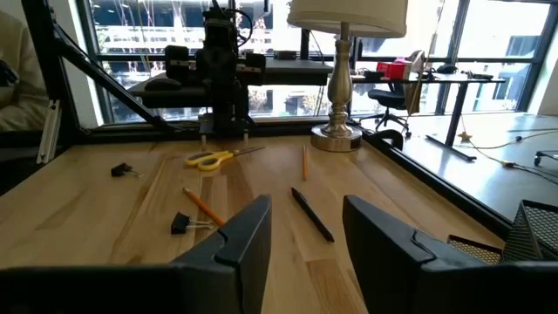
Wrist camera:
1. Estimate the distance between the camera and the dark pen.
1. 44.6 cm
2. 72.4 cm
1.
